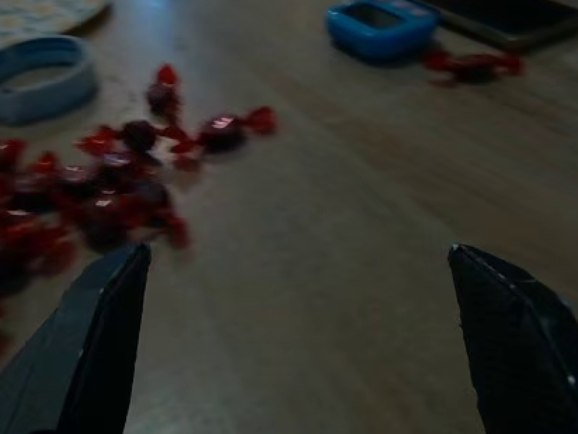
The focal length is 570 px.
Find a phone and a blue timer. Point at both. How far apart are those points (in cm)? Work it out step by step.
Phone: pixel (508, 18), depth ≈ 37.6 cm
Blue timer: pixel (380, 27), depth ≈ 35.7 cm
Difference in the image plane ≈ 9.1 cm
Depth difference = 37.6 - 35.7 = 1.9 cm
Straight-line distance = √(difference in the image plane² + depth difference²) = √(9.1² + 1.9²) = 9.3 cm
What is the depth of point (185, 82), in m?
0.357
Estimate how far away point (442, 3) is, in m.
0.404
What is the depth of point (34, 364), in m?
0.071
